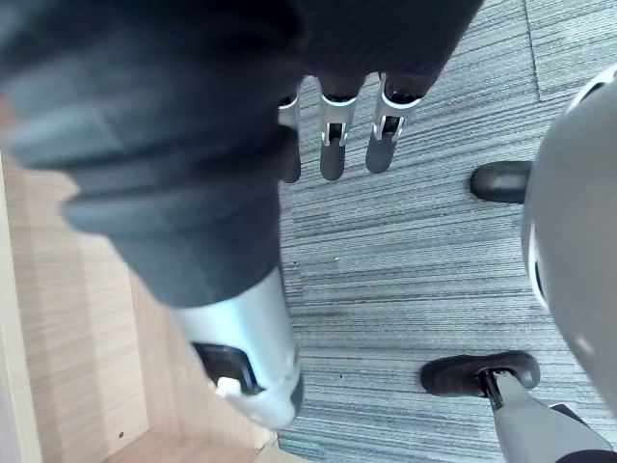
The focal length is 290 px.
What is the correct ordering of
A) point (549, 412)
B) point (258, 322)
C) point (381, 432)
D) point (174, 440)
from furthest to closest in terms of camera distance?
1. point (174, 440)
2. point (381, 432)
3. point (549, 412)
4. point (258, 322)

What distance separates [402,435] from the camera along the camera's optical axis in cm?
59.3

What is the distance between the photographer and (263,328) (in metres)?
0.070

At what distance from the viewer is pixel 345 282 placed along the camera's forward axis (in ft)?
2.066

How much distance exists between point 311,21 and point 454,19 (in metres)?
0.038

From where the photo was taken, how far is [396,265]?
583 millimetres

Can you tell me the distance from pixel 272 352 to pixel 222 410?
73.5cm

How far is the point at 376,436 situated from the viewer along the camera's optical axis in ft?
2.021

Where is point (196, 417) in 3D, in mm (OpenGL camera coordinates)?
(-247, -425, -721)

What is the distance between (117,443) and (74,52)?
0.932 metres

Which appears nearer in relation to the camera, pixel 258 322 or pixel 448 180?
pixel 258 322

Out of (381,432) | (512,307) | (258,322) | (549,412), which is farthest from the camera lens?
(381,432)

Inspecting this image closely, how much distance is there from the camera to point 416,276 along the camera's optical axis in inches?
22.39

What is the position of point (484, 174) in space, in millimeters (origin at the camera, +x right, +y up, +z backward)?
(318, 117, -501)

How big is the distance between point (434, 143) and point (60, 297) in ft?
2.688

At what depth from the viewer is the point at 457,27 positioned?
0.077 meters

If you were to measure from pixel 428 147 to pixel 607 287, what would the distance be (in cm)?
45.6

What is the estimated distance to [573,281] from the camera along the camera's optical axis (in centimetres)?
16.9

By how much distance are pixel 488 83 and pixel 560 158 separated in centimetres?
43.8

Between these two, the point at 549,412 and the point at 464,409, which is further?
the point at 464,409

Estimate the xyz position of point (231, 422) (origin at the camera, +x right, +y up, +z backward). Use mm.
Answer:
(-152, -413, -681)

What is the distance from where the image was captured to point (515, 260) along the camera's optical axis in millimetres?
502

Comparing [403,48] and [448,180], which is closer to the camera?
[403,48]
